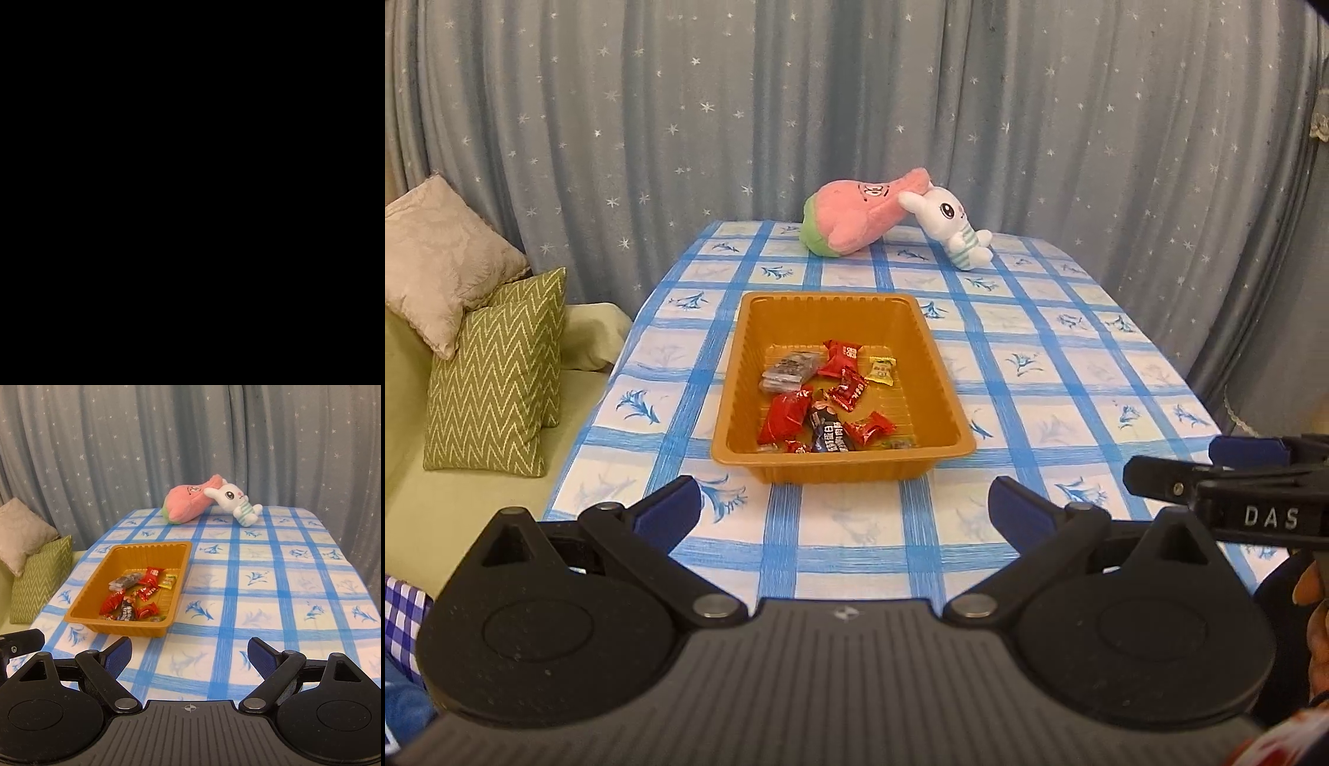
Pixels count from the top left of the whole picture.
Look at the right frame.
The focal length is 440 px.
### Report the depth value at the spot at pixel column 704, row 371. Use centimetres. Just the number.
51.0

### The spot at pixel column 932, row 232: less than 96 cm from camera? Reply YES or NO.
YES

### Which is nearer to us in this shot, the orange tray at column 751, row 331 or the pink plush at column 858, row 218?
orange tray

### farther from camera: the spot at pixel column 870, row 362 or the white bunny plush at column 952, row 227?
white bunny plush at column 952, row 227

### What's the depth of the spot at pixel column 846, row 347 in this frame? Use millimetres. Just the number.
523

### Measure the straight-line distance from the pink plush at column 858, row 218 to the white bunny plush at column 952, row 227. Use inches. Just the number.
6.4

